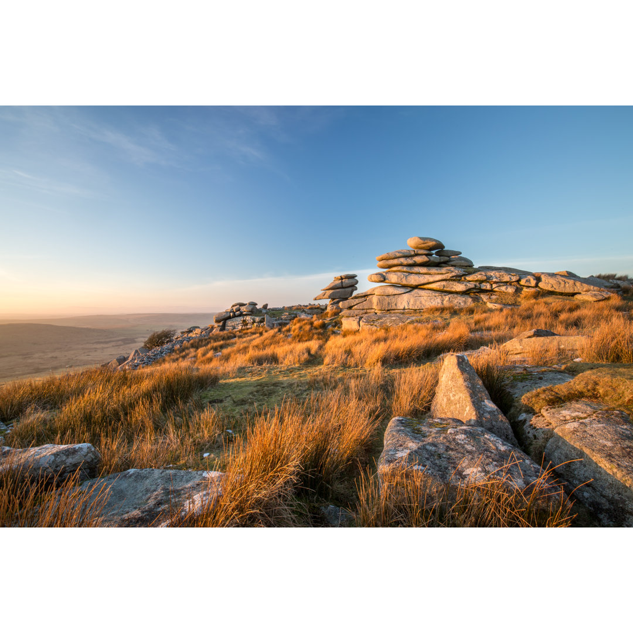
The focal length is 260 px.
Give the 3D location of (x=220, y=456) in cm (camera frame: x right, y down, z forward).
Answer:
(-107, 155, 286)

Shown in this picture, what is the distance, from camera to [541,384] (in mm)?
3078

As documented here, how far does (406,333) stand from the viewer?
9.05 metres

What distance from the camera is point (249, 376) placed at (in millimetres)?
5961

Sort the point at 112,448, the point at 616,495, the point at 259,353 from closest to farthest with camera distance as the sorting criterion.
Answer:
1. the point at 616,495
2. the point at 112,448
3. the point at 259,353

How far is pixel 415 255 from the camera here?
58.2 ft

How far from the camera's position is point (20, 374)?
750cm

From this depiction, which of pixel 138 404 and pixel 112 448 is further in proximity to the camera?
pixel 138 404

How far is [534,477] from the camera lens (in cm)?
168

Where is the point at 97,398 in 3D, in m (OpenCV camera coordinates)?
(-3.56, 1.33, 4.19)

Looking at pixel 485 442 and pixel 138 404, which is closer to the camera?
pixel 485 442

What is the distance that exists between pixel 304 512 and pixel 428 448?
1021 mm

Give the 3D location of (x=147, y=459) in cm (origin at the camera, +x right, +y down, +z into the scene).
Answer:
(-168, 142, 257)

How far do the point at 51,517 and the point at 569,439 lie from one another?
347 centimetres

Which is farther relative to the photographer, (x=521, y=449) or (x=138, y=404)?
(x=138, y=404)

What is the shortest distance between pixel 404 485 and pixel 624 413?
6.74ft

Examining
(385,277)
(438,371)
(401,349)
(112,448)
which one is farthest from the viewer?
(385,277)

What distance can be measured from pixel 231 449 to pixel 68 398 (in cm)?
469

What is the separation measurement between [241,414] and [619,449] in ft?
12.7

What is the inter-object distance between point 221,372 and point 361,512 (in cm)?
568

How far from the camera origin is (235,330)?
2111 centimetres

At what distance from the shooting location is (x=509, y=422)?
8.38ft

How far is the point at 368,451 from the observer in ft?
8.86
